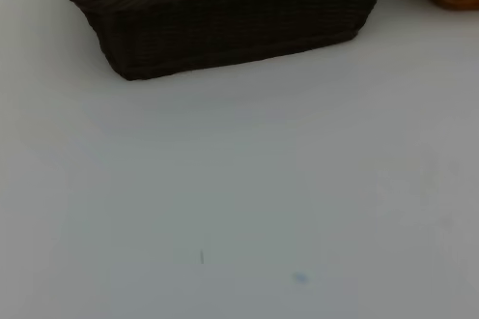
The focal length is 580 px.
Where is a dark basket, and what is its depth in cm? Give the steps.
Position in the image: (231, 29)
Opposite edges: (96, 33), (357, 33)
Size in pixels = 357 - 96 = 261 px
True size ≈ 24.8 cm
Distance from the camera = focal length * true size / size in pixels = 580 * 24.8 / 261 = 55.1 cm
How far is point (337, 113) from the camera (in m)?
0.522
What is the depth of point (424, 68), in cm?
55.3
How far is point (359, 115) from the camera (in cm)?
52.0
